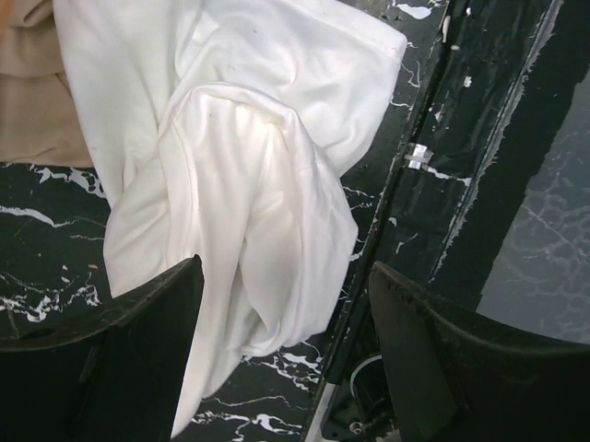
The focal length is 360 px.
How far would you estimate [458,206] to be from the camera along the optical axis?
1.070 feet

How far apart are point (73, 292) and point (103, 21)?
0.23 m

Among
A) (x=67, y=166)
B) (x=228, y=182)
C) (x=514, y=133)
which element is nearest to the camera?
(x=228, y=182)

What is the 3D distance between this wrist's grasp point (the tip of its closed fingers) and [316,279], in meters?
0.10

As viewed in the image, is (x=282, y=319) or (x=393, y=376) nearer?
(x=393, y=376)

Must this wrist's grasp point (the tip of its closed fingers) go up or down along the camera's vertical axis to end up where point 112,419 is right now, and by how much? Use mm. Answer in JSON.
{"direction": "down", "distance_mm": 23}

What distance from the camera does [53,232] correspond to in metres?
0.30

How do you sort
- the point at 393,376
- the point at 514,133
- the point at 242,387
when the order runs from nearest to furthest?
the point at 393,376 < the point at 514,133 < the point at 242,387

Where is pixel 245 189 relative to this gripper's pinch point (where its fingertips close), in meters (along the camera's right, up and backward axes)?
(-0.025, 0.040, -0.080)

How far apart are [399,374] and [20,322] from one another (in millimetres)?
357

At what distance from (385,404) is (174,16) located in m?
0.34

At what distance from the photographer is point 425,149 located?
308mm

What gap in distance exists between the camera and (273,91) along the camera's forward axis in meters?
0.26

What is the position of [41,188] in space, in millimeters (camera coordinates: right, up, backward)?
(-199, 28, -288)

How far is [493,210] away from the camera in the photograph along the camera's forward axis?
12.94 inches

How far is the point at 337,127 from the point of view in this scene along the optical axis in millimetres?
274

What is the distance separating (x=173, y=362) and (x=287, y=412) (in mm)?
324

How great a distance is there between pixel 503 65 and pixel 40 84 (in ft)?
1.17

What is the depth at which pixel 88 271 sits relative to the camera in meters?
0.32

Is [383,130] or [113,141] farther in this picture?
[383,130]

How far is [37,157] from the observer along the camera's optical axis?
27.6 cm

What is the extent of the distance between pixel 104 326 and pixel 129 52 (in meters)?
0.22

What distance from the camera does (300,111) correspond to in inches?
10.49

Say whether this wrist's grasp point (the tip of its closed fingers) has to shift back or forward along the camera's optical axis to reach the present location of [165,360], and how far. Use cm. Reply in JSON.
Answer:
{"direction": "back", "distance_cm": 4.4}

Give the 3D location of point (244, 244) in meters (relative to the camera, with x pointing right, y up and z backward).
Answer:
(-0.028, -0.014, -0.232)

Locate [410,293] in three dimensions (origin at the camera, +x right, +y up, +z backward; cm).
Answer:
(3.5, -2.0, -10.3)

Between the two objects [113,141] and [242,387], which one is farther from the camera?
[242,387]
